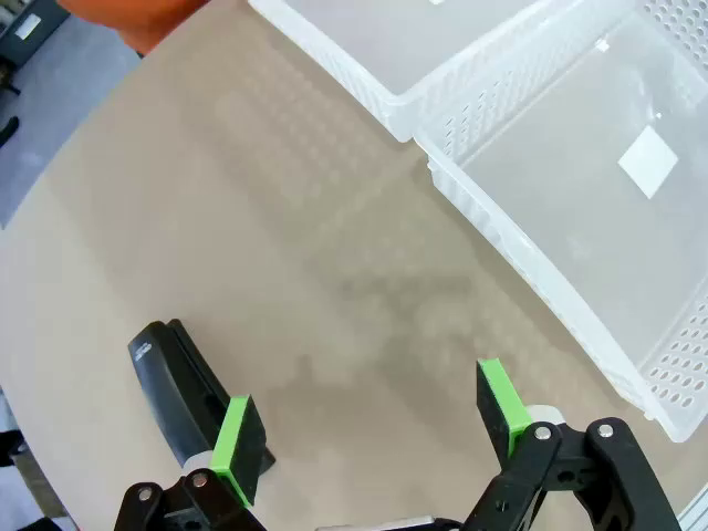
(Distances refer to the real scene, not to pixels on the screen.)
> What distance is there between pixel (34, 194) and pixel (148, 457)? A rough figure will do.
0.24 meters
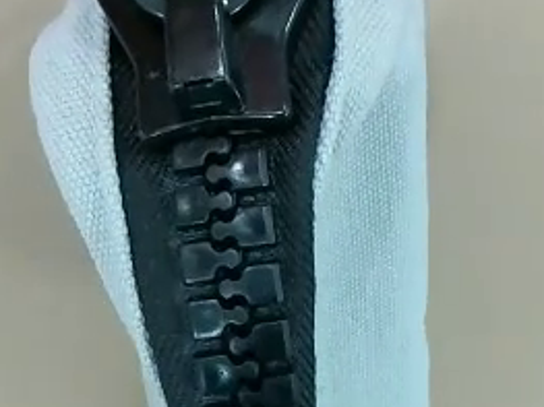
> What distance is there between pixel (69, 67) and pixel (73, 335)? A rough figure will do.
0.12 meters
